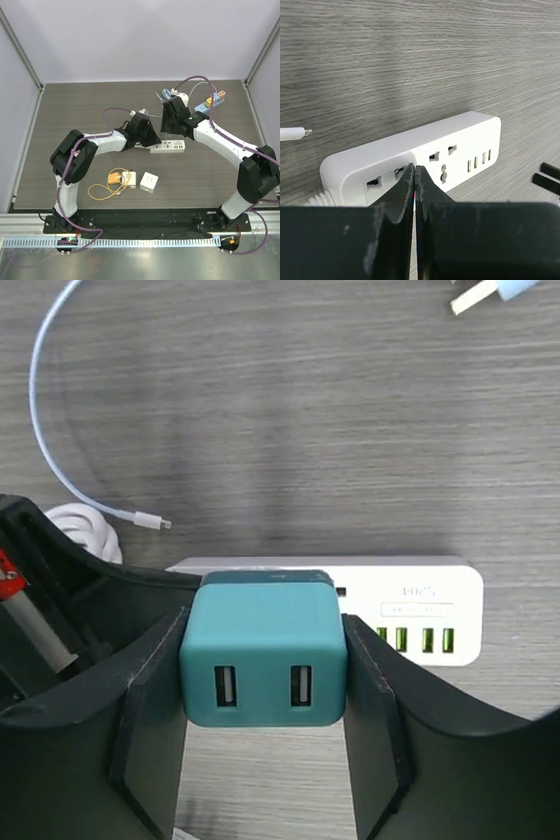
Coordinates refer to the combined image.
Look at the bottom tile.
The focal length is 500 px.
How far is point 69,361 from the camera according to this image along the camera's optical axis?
276mm

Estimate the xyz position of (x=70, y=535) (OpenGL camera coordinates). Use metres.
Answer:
(-0.113, 0.013, -0.270)

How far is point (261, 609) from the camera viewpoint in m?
0.129

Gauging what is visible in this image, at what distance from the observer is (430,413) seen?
0.252m

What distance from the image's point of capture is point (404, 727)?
0.075 meters

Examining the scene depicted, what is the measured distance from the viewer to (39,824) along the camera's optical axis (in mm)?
58

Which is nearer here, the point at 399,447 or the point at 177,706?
the point at 177,706

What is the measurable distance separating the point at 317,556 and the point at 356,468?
1.96 inches

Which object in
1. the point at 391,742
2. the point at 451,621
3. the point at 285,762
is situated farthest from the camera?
the point at 285,762

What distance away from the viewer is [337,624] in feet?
0.408

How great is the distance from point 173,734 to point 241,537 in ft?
0.554

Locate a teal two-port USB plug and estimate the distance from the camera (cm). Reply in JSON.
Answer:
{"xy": [265, 651], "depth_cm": 11.6}

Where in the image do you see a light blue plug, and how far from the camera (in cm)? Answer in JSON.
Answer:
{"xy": [500, 280], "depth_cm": 22.0}

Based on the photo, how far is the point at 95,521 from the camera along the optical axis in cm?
26.9

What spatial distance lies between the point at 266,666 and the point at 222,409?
0.609 ft

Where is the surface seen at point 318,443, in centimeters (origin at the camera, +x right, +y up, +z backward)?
(2.0, 6.1, -26.3)

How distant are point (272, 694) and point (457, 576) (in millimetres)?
143

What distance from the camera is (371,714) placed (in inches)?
3.85

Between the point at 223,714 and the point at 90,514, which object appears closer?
the point at 223,714
